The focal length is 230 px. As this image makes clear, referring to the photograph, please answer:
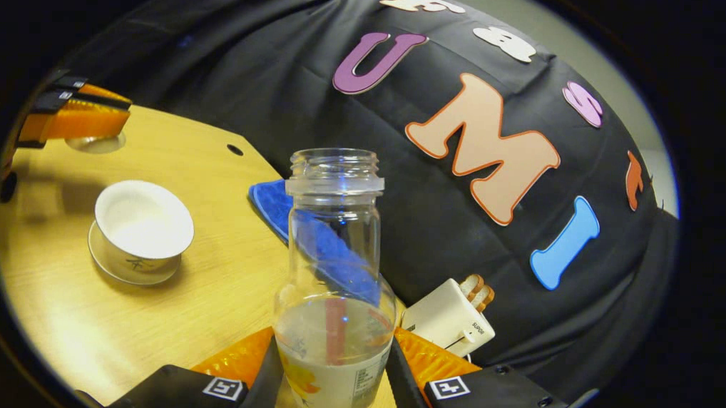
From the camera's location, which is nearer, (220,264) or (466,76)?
(220,264)

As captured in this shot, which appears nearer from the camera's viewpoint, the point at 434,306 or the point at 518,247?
the point at 434,306

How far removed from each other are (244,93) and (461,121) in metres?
0.766

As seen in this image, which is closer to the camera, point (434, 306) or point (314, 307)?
point (314, 307)

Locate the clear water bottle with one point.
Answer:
[334, 300]

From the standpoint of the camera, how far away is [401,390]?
69mm

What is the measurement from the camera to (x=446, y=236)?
20.06 inches

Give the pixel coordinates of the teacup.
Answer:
[143, 226]

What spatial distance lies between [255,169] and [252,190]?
0.209m

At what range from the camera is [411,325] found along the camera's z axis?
0.349 m

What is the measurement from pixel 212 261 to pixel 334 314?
0.208 m

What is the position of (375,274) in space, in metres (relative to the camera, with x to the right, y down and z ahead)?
(0.006, 0.036, 0.098)

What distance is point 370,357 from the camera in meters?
0.081

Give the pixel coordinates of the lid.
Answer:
(95,142)

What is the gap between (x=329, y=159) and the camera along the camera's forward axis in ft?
0.288

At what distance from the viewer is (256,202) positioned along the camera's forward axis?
14.46 inches

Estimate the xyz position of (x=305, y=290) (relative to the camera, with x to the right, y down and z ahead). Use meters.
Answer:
(-0.024, 0.042, 0.089)

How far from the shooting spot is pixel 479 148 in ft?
1.615

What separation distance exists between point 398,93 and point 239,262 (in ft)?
1.930

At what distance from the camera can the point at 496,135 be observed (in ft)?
1.574
